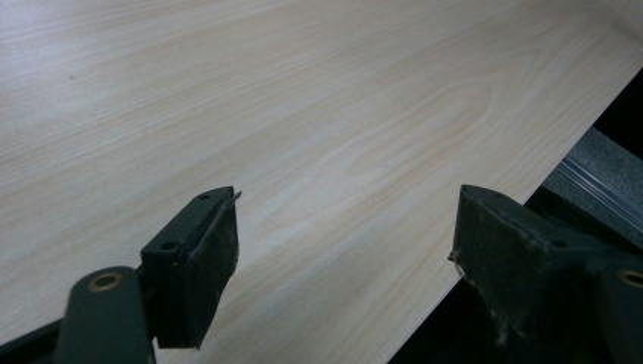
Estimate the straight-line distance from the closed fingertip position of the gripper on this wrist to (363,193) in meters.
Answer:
0.038

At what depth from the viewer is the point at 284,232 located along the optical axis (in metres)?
0.131

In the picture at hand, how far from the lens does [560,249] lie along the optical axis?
6.2cm

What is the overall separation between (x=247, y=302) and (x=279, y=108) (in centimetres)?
9.6

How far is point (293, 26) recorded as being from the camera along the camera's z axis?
0.685 feet

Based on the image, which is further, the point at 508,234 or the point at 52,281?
the point at 52,281

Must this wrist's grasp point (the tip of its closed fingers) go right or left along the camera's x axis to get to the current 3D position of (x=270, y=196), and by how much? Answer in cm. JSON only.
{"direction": "left", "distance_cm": 3.1}

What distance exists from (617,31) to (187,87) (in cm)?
38.1

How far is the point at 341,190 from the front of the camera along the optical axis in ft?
0.485

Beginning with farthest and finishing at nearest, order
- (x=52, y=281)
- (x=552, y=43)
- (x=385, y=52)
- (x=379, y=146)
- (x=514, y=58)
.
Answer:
(x=552, y=43) → (x=514, y=58) → (x=385, y=52) → (x=379, y=146) → (x=52, y=281)

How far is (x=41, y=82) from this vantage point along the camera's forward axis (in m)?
0.147

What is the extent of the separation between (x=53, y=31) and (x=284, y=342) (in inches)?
7.43

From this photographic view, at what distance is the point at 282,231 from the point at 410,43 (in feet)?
0.543

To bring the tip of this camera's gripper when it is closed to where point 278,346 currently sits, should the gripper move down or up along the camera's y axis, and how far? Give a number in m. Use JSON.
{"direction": "down", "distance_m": 0.048}

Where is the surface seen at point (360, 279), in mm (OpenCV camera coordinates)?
(16, 38, 127)

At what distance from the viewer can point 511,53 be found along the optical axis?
0.242 metres

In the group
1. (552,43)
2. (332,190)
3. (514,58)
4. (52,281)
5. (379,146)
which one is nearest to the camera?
(52,281)

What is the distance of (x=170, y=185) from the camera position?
0.132 metres

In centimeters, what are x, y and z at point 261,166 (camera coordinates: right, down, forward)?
(-2.6, -0.7, 14.6)

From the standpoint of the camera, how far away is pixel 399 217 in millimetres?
146

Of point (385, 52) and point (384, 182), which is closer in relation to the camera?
point (384, 182)

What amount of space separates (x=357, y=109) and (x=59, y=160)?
0.446 ft

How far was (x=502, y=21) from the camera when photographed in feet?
0.882

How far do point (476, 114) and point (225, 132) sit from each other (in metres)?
0.145

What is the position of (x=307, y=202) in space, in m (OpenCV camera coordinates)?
(-0.006, 0.009, 0.141)

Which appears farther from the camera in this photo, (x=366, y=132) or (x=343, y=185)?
(x=366, y=132)

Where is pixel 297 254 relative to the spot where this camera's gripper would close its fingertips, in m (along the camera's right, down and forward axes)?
(-0.019, 0.022, 0.015)
